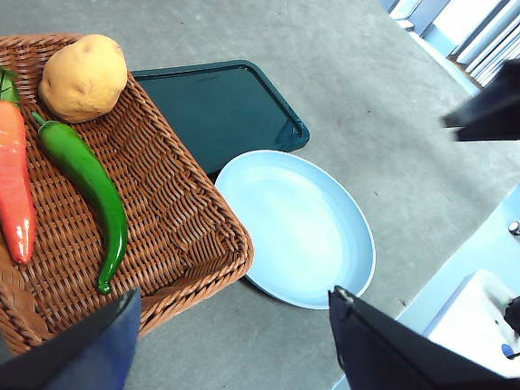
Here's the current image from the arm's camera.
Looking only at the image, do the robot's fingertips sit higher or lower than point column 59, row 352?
In the image, the robot's fingertips appear higher than point column 59, row 352.

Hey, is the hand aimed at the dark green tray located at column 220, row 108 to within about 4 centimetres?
Yes

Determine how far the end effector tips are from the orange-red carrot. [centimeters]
26.9 centimetres from the fingertips.

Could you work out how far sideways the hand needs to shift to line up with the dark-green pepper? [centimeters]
I'd say 12.7 centimetres left.

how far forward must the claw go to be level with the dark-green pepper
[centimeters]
Roughly 22.4 centimetres ahead of the tips.

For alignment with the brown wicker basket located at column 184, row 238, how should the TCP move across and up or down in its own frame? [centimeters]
The gripper should go 4.8 centimetres left and 7.9 centimetres down.

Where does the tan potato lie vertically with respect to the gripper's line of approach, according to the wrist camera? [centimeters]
Around 6.0 centimetres up, I think.

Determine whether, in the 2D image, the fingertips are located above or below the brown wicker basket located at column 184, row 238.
In the 2D image, the fingertips are below the brown wicker basket located at column 184, row 238.

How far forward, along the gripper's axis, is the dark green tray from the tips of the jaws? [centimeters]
The dark green tray: 43.1 centimetres.

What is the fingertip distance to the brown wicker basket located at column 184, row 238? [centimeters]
I'd put it at 25.4 centimetres.

